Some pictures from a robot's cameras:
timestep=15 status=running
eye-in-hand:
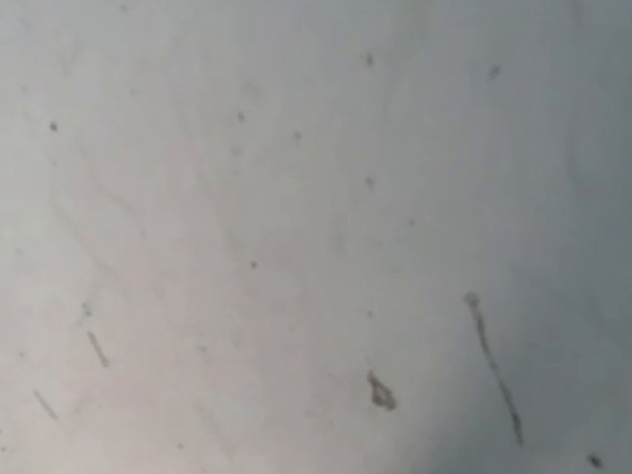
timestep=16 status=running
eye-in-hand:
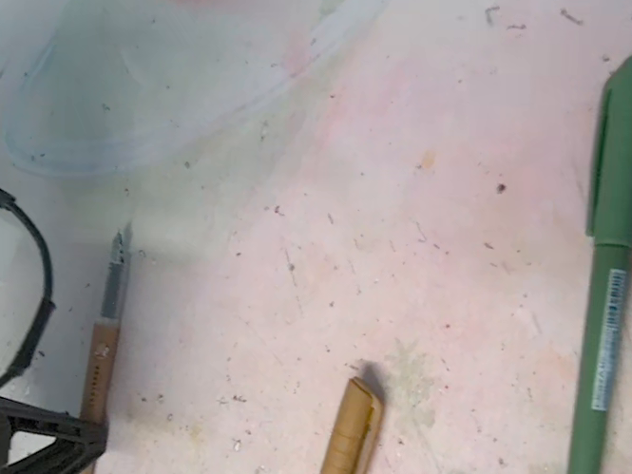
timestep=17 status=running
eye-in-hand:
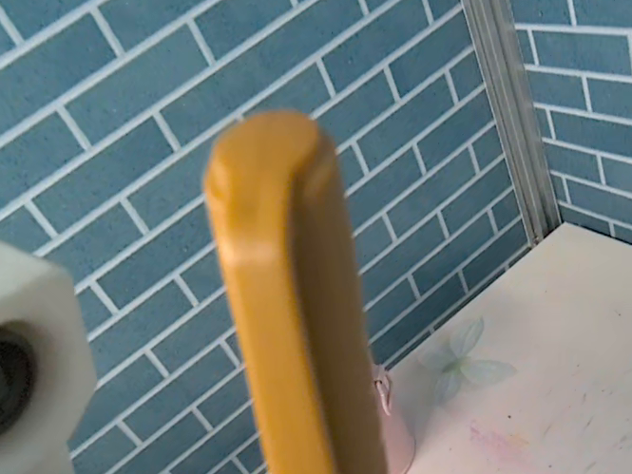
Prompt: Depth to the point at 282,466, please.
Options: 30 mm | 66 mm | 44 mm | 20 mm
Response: 66 mm

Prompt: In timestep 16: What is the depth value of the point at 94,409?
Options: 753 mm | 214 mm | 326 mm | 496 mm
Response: 326 mm

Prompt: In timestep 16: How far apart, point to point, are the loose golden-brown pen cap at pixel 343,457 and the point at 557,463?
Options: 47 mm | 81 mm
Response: 81 mm

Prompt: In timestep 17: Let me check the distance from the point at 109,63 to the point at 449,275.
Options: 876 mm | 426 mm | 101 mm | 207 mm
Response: 426 mm

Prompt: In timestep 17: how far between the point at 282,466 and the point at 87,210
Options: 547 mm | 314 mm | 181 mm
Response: 547 mm

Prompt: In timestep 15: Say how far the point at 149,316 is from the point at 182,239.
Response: 12 mm

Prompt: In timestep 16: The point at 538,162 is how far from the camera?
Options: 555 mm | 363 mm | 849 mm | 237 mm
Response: 237 mm

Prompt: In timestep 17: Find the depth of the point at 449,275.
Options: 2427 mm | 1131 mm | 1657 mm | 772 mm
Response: 772 mm

